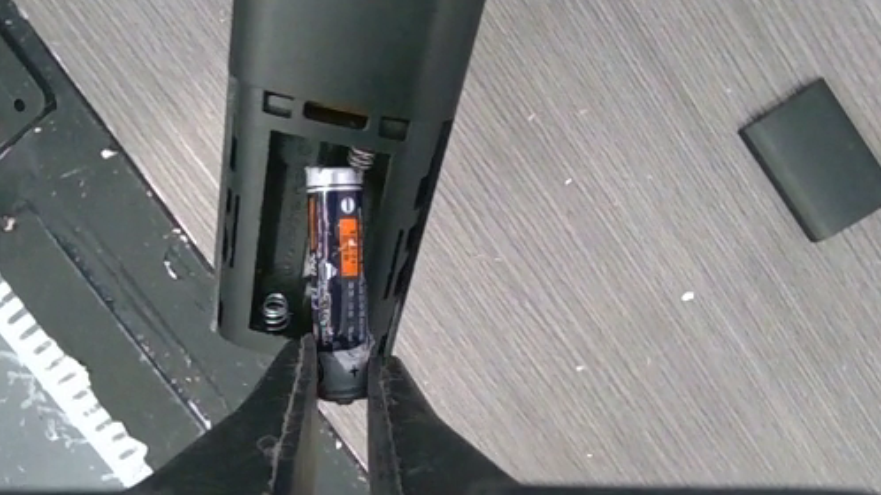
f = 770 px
The horizontal offset in the image from the tool tip to the small black cover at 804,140 is 0.196 metres right.
The gap from the gripper tips to the orange label at 351,253 is around 0.023 metres.
Along where the gripper points, the separation between its tips and the small black cover is 0.173 metres.
